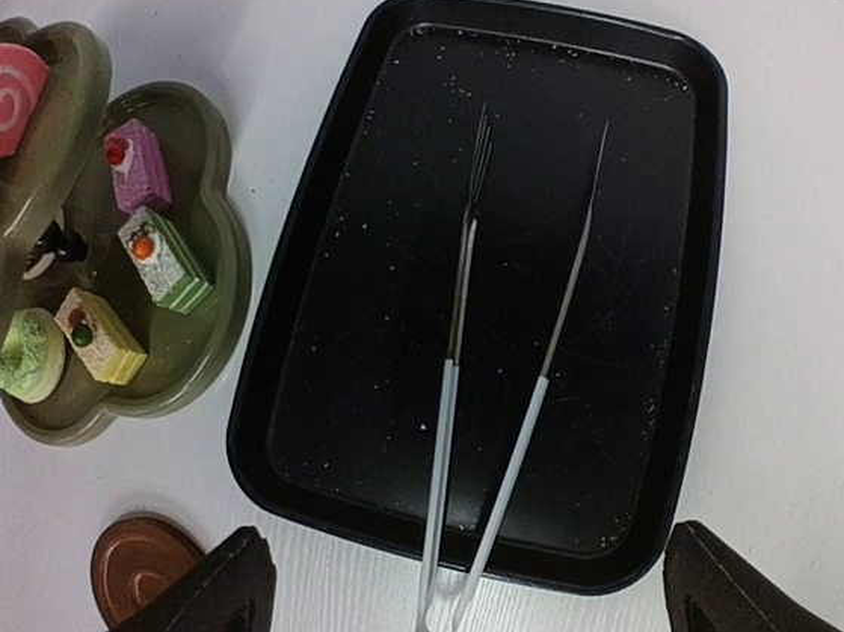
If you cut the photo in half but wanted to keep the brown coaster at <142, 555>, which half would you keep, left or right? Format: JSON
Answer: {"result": "left"}
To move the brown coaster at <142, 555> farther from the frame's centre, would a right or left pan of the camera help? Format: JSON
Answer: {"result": "right"}
